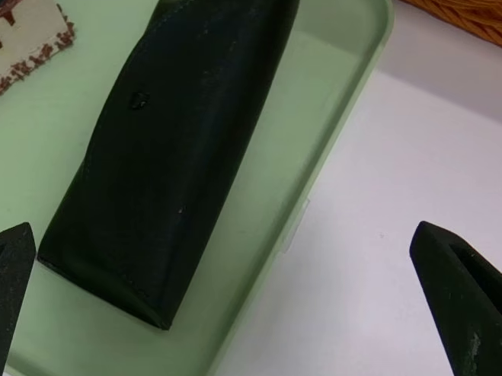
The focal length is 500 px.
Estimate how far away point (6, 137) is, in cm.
25.6
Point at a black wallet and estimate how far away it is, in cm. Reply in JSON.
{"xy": [125, 240], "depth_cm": 20.3}
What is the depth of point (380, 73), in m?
0.26
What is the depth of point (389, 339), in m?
0.23
